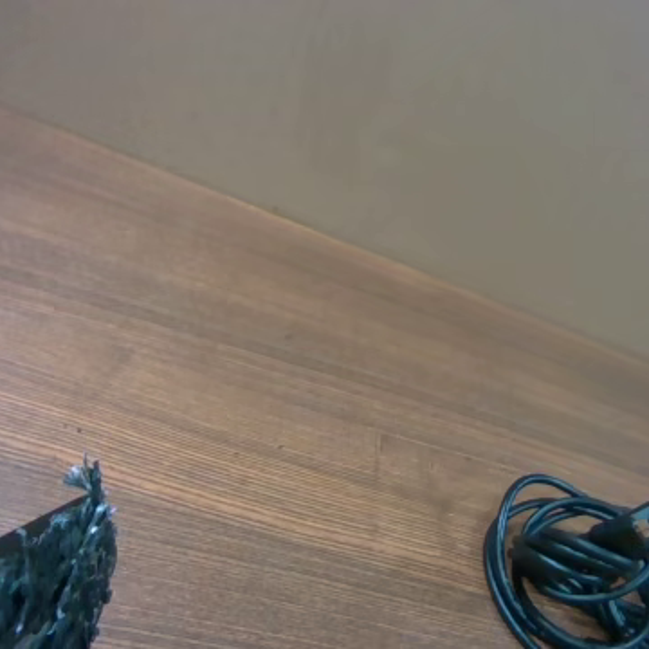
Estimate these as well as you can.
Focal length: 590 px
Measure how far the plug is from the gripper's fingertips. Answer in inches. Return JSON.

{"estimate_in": 10.5}

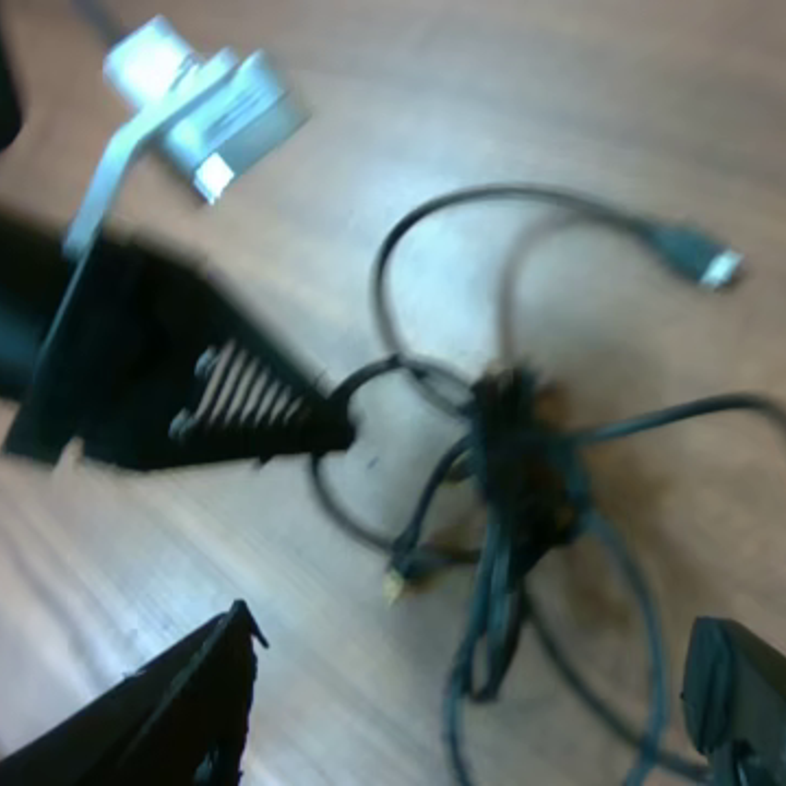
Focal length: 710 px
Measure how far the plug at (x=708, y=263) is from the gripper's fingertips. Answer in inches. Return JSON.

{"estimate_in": 10.8}

